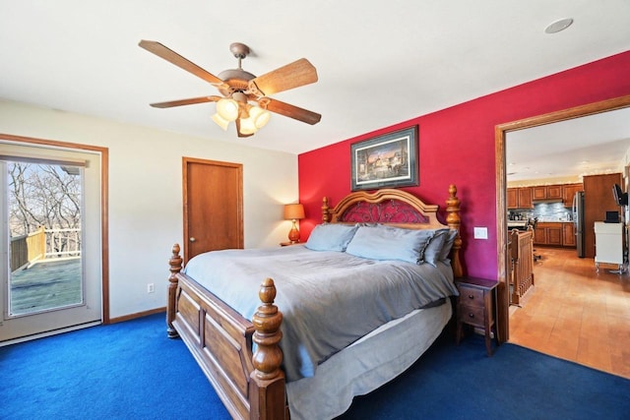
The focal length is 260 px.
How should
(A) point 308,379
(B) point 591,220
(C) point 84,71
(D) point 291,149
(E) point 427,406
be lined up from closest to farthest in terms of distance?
(A) point 308,379
(E) point 427,406
(C) point 84,71
(D) point 291,149
(B) point 591,220

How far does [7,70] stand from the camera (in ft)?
6.93

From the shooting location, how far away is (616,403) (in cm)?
175

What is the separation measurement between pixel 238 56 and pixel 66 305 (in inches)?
133

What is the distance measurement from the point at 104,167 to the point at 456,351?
4295 millimetres

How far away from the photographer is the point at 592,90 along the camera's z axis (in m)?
2.09

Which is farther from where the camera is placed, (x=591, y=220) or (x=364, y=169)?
(x=591, y=220)

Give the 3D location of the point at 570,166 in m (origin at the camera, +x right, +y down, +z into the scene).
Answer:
(6.27, -1.06, 6.45)

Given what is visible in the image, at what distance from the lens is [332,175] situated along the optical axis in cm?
441

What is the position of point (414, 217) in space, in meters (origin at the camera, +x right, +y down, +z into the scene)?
(1.24, 0.10, 3.26)

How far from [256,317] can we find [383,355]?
1123 millimetres

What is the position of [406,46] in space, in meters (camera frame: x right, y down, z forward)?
(0.65, -1.16, 1.87)

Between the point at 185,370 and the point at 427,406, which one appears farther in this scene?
the point at 185,370

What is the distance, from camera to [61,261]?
3.02m

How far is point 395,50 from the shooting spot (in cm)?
192

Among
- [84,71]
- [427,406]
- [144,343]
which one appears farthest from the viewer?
[144,343]

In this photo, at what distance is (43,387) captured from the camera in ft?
6.53

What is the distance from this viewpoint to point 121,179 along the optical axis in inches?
128

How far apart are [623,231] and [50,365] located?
9187 millimetres

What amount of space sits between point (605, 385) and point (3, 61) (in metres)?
5.12

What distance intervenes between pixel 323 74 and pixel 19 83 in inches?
105

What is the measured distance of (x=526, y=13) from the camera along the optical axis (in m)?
1.57

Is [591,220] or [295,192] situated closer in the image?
[295,192]
